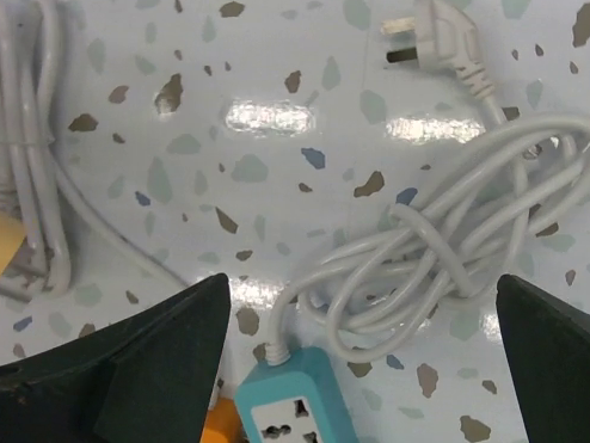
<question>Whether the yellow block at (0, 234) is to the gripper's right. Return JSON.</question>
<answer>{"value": false}</answer>
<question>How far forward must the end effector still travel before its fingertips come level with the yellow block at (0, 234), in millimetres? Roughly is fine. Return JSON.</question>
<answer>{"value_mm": 31}</answer>
